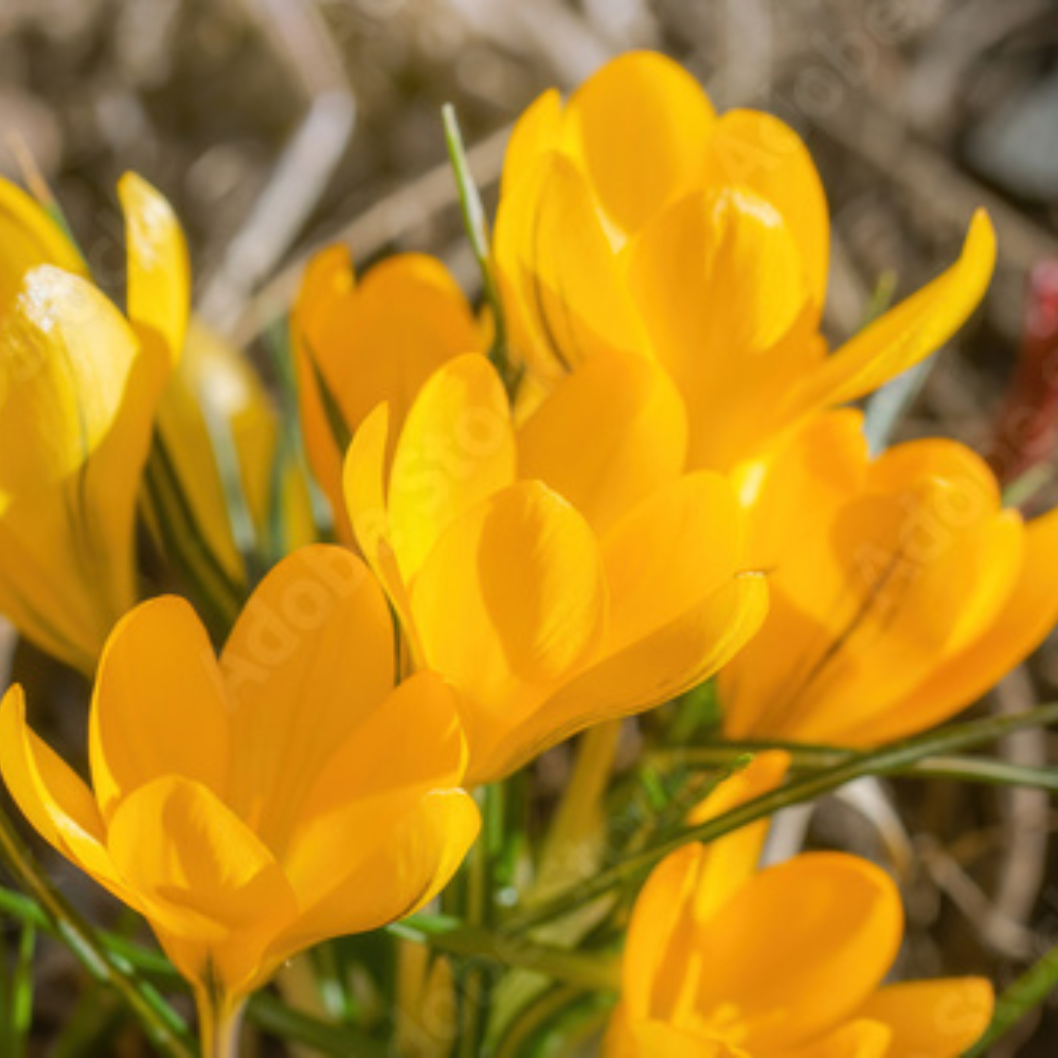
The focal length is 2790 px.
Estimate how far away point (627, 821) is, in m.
0.292
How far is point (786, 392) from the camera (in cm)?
26.1
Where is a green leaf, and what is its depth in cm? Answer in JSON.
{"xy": [795, 795], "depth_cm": 25.9}
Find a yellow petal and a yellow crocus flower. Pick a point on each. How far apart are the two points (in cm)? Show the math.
Yellow petal: pixel (71, 440), depth ~ 25.4 cm
Yellow crocus flower: pixel (258, 779), depth ~ 24.2 cm
Offset in the image plane ~ 3.5 cm
Depth offset = 25.4 - 24.2 = 1.2 cm
Straight-line distance = sqrt(offset in the image plane**2 + depth offset**2) = sqrt(3.5**2 + 1.2**2) = 3.7 cm
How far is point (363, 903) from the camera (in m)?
0.233
